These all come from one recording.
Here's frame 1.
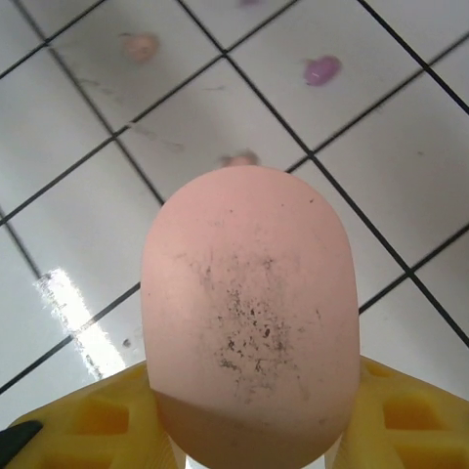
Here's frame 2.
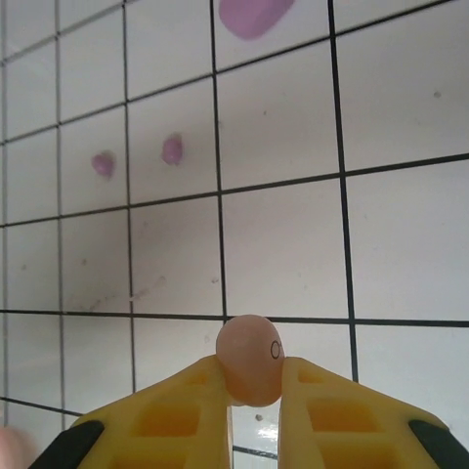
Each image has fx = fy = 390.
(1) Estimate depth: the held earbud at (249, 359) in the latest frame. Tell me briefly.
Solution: 0.083 meters from the camera.
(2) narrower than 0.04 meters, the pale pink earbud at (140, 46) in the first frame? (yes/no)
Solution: Yes
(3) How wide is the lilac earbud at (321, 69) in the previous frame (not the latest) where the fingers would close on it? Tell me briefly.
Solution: Probably around 0.020 meters.
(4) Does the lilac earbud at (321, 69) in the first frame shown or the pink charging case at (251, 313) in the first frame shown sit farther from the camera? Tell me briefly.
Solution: The lilac earbud, it's more distant.
